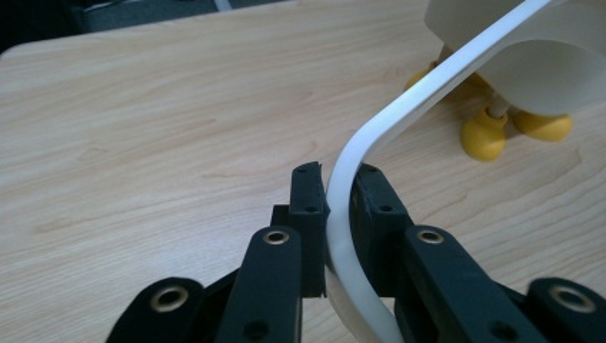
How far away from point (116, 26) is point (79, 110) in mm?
1455

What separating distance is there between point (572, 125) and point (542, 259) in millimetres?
167

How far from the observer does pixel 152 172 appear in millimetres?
246

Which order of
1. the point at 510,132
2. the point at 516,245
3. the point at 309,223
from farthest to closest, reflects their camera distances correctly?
the point at 510,132
the point at 516,245
the point at 309,223

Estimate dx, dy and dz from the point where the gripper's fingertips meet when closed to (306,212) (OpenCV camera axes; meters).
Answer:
(-0.009, 0.003, -0.036)

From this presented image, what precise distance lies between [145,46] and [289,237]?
1.146 ft

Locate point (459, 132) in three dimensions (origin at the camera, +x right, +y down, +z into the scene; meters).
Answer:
(0.146, -0.038, 0.291)

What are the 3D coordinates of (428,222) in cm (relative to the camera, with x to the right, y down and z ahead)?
(9.4, 3.8, 23.4)

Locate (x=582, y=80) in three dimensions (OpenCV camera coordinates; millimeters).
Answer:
(167, -55, 185)

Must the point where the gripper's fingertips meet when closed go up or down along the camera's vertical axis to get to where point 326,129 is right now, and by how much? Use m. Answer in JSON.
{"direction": "up", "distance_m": 0.047}

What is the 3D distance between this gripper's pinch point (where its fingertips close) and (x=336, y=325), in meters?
0.12

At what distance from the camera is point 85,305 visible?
188 millimetres

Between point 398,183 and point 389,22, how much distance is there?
0.25m

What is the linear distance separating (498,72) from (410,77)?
0.13 m

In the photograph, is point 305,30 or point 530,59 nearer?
point 530,59

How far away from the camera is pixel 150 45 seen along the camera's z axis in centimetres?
33.8

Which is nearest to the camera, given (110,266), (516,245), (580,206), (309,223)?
(309,223)

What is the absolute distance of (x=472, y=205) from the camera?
0.24 meters

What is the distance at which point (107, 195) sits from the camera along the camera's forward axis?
23.2 centimetres

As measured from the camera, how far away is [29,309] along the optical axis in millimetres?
185

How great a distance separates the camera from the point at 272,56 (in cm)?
33.8

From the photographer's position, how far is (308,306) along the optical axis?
0.643 feet

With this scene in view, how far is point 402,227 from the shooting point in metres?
0.08

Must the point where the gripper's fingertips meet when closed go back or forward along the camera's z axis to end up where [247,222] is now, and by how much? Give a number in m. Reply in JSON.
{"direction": "forward", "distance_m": 0.114}

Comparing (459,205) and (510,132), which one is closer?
(459,205)

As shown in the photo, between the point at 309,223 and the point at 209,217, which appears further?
the point at 209,217

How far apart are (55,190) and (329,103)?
0.781 ft
